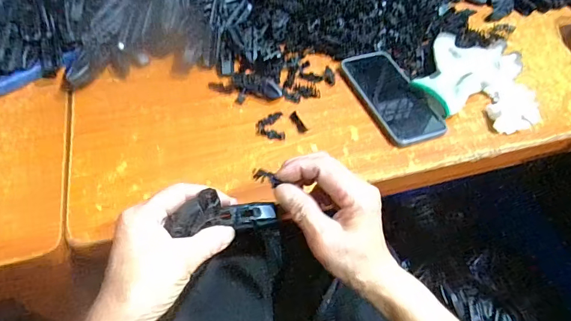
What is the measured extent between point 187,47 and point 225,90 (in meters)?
0.08

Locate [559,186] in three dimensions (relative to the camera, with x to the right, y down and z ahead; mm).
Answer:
(479, 45, 673)

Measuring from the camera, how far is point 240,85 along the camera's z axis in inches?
20.58

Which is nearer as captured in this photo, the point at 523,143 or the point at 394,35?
the point at 523,143

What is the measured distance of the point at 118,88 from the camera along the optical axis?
515 millimetres

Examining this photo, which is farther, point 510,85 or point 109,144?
point 510,85

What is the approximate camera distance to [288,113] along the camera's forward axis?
0.49m

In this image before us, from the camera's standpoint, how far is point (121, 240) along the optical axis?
294 mm

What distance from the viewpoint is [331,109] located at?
51.1 cm

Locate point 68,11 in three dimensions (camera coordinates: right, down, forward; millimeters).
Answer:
(-294, -202, 522)

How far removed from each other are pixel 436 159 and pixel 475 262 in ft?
1.54

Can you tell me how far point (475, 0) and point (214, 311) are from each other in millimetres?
675

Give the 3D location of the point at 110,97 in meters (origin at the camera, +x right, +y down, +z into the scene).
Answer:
(-0.229, -0.083, 0.506)

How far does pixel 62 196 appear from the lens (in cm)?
40.8

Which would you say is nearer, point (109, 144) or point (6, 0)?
point (109, 144)

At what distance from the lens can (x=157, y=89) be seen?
51.7 centimetres

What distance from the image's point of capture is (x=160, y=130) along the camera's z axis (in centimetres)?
47.5

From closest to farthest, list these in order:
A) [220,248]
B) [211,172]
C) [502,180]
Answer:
[220,248], [211,172], [502,180]

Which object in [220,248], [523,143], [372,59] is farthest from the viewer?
[372,59]

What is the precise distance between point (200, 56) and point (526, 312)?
0.78 meters

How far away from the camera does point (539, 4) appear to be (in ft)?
2.33

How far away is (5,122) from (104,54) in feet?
0.48

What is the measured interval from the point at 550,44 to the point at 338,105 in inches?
16.00
